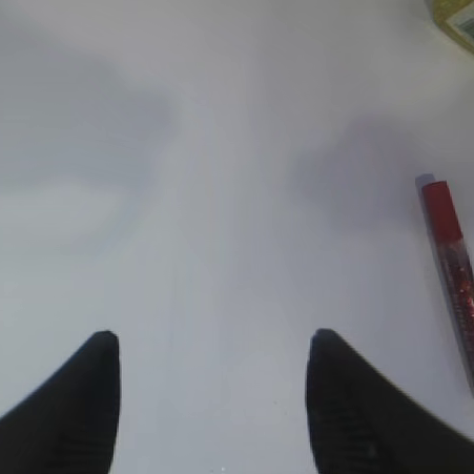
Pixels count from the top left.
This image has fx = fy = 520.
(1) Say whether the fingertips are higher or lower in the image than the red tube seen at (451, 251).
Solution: Lower.
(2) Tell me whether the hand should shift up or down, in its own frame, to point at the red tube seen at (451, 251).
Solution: Down.
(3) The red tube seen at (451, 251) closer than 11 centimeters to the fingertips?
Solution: No.
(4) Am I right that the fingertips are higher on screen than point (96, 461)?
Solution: Yes.
